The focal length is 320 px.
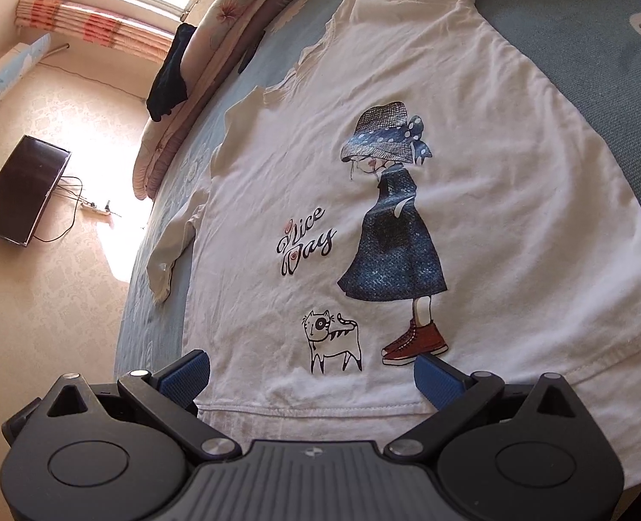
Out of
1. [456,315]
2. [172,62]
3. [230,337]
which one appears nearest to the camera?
[456,315]

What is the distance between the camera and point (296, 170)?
299 millimetres

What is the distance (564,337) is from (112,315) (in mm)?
1964

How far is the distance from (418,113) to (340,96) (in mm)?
120

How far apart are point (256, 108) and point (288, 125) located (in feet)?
0.52

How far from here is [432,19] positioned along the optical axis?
0.20 m

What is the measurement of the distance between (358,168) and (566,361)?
0.593 ft

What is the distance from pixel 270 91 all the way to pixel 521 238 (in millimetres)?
424

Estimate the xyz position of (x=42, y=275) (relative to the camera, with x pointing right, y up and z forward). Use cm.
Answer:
(-159.3, -5.2, 131.1)

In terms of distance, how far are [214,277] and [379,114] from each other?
269 mm

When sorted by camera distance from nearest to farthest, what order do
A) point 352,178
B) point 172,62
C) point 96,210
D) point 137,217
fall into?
point 352,178 → point 172,62 → point 96,210 → point 137,217

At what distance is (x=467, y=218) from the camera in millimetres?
147

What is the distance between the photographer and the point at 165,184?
3.590ft

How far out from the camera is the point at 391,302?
0.17m

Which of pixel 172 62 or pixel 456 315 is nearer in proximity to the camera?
pixel 456 315

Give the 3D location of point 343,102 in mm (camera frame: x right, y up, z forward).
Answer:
(22, 151, 277)

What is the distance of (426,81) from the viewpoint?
19.5 cm

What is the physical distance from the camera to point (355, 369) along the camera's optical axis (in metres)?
0.18

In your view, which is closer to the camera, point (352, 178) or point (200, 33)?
point (352, 178)

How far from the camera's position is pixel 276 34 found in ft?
2.03

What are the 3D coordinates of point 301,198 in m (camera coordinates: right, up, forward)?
(-0.016, 0.054, 0.272)

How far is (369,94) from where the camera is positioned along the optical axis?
24.6 centimetres
